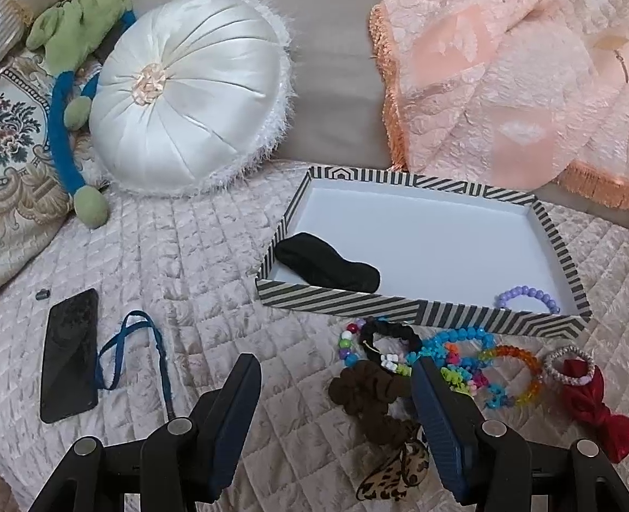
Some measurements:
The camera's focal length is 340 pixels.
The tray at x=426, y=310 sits 10.8 in from the camera.
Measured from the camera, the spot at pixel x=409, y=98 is 17.6 in away.
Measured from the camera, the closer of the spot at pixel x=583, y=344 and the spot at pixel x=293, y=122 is the spot at pixel x=583, y=344.
